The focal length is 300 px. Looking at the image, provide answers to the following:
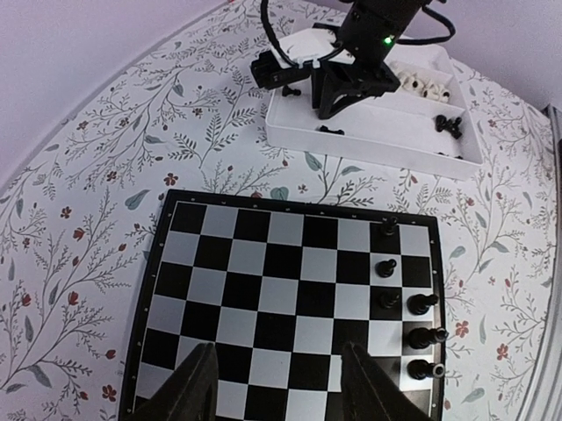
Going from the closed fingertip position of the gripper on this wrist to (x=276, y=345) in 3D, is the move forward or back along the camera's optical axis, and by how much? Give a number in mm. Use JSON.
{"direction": "forward", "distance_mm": 134}

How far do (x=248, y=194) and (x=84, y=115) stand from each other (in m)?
0.297

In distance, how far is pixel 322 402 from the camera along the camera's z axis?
8.07 inches

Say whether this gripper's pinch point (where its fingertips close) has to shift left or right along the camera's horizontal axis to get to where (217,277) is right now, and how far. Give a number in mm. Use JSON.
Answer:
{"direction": "left", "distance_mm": 54}

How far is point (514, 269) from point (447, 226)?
106mm

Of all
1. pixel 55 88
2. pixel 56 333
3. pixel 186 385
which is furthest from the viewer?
pixel 55 88

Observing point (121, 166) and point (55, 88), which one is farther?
point (55, 88)

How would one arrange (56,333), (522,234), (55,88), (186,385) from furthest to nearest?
(55,88)
(522,234)
(56,333)
(186,385)

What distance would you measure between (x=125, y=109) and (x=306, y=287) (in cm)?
34.4

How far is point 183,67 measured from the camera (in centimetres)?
41.9

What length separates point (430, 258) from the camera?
0.865ft

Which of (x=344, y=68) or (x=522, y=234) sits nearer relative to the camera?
(x=344, y=68)

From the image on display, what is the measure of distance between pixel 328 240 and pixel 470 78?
1.421ft

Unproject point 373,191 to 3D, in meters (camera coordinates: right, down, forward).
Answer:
(0.104, -0.016, 0.317)

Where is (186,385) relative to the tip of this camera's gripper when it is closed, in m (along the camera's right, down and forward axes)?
(-0.024, -0.005, -0.028)

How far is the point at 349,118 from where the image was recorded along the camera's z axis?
0.364 m

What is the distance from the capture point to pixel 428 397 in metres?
0.202

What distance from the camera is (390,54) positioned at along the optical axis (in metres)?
0.439

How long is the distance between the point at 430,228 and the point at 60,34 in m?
0.549

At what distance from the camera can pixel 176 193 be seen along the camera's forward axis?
29.4 centimetres

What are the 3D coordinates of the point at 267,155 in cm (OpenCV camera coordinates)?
(-1.3, -5.8, 33.7)

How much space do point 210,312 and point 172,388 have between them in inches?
7.21

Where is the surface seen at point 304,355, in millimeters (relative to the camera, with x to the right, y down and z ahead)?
(21, 122, 224)

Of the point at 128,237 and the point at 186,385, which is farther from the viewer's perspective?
the point at 128,237

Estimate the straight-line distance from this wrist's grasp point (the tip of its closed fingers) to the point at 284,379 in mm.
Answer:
149

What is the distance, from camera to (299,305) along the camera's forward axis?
244 mm

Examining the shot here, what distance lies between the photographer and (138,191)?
313 mm
